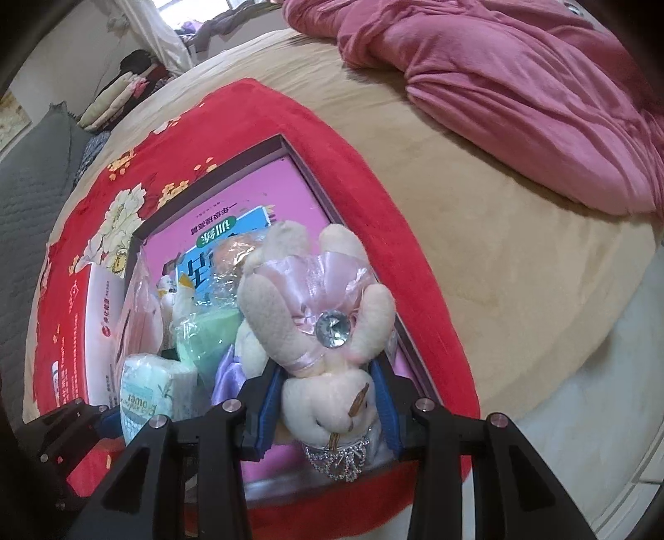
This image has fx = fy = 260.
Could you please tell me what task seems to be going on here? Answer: Gripping a plush toy
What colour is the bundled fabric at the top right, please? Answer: Pink
From where this photo was taken, how far away is the tan-sheeted bed at x=477, y=232, in mm? Format: JSON Answer: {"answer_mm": 181}
quick check: the surface at x=498, y=215 or the surface at x=309, y=493 closer to cam? Format: JSON Answer: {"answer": "surface at x=309, y=493"}
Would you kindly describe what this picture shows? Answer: A black gripper with blue pads holds a pale plush toy upside down over an open box of small items, which rests on a red floral cloth on a tan-covered surface.
If you measured straight from the surface at x=533, y=192 to the tan-sheeted bed at x=477, y=232 with a ruler, what would you get, in mm? Format: JSON Answer: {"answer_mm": 99}
How far is the surface at x=417, y=131 from where the picture was taken, in mm? Format: JSON Answer: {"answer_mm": 240}
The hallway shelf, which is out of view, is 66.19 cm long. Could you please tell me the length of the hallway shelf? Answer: The hallway shelf is 66.19 cm long.
